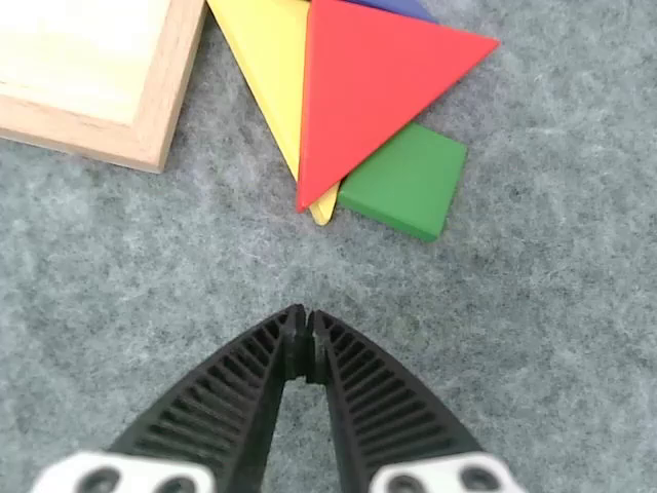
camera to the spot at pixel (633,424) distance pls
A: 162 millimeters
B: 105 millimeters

A: 162 millimeters

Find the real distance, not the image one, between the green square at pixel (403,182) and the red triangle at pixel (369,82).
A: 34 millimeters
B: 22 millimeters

A: 34 millimeters

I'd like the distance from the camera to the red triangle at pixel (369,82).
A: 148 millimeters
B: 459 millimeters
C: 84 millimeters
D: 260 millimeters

A: 148 millimeters

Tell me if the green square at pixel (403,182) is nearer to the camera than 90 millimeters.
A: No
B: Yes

A: No

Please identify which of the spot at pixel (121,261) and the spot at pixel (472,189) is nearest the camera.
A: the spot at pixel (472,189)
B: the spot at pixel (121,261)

B: the spot at pixel (121,261)

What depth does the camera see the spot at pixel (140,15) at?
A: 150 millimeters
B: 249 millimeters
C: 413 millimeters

A: 150 millimeters

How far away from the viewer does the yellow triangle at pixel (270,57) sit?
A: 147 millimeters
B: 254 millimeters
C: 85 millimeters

A: 147 millimeters

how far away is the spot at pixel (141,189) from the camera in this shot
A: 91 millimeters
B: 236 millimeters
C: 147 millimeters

C: 147 millimeters

